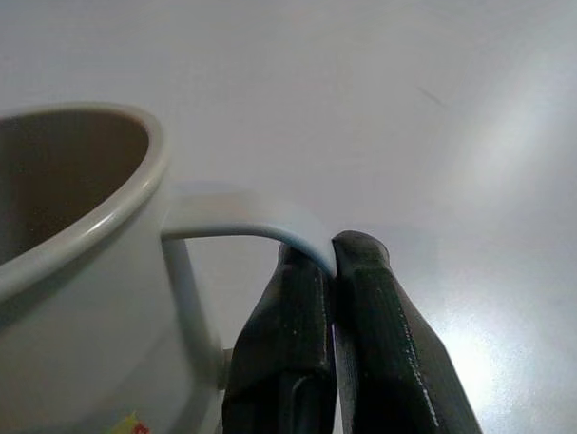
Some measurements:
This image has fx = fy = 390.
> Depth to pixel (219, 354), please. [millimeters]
120
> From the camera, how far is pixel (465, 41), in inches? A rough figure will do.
13
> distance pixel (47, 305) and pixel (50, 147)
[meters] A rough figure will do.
0.07
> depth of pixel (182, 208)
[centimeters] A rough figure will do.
8
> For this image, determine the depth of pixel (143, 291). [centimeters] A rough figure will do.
8
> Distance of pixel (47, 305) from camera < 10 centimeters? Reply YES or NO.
YES
